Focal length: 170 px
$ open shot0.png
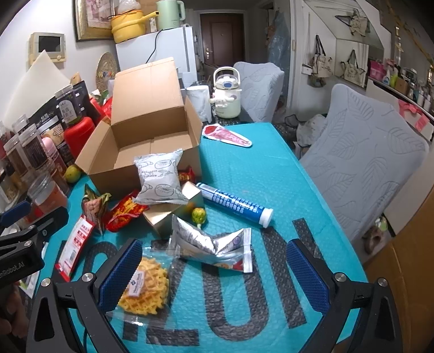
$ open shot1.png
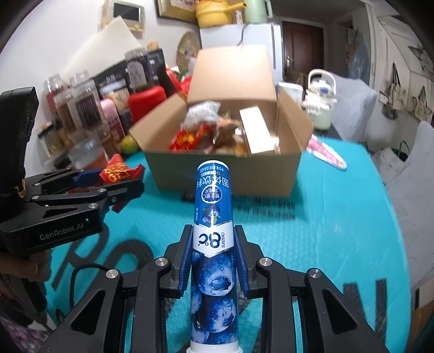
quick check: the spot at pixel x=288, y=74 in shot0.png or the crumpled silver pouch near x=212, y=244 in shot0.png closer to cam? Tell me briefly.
The nearer one is the crumpled silver pouch near x=212, y=244 in shot0.png.
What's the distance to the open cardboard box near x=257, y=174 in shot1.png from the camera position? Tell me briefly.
Looks like 22.4 centimeters.
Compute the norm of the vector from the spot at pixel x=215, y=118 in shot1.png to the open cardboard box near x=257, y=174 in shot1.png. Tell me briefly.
Roughly 16.2 centimeters.
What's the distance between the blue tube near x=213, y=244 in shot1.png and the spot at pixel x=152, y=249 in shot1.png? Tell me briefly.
Somewhere around 15.0 centimeters.
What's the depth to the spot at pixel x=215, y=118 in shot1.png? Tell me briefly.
It's about 31.8 centimeters away.
